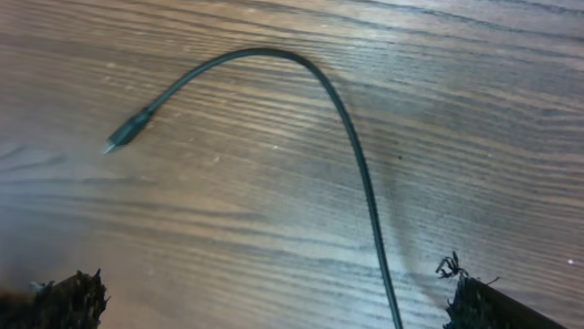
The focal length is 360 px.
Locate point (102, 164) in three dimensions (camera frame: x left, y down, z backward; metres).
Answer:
(0.146, 0.000, -0.269)

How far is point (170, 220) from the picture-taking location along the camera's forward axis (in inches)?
10.30

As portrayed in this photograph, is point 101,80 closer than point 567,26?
No

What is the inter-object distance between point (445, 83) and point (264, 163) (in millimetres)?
107

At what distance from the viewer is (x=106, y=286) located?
0.315 m

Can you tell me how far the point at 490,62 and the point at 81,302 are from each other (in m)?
0.176

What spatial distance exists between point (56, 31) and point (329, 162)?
0.213 meters

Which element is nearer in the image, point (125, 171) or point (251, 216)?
point (251, 216)

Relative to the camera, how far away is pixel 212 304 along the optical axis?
10.72 inches

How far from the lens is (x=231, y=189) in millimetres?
233

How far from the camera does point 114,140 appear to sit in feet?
0.824

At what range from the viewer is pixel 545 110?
15.9cm

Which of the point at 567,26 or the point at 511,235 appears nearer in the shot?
the point at 567,26

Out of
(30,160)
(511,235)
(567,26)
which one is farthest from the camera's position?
(30,160)

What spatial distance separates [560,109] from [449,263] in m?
0.091

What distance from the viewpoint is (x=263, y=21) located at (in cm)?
19.1

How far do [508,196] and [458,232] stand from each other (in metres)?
0.030

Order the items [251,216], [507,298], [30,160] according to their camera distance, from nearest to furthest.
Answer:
[507,298] → [251,216] → [30,160]

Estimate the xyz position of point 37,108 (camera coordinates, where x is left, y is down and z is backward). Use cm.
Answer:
(20.4, -4.5, -27.7)

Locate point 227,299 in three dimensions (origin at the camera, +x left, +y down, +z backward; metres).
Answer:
(0.048, 0.100, -0.265)

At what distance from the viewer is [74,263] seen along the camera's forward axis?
1.061 ft

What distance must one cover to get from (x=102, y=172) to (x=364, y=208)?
7.91 inches

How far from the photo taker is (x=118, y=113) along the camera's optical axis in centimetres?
24.8
